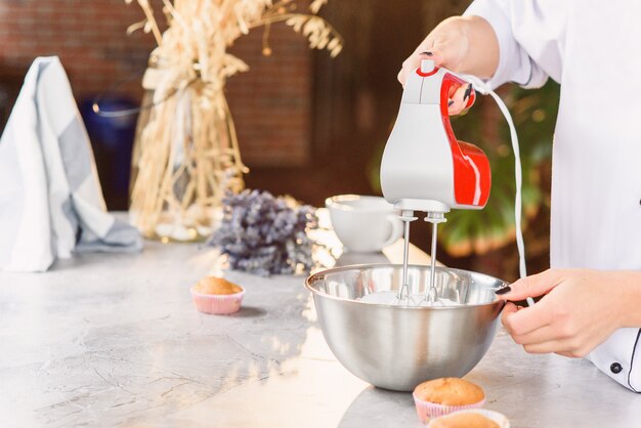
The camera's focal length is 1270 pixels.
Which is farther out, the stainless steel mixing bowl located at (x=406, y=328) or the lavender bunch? lavender bunch
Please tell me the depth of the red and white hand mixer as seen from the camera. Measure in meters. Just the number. 1.2
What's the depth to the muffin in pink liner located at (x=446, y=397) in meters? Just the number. 1.2
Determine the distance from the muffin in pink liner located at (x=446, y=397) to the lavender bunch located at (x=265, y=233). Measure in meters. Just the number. 0.7
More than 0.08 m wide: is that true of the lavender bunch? yes
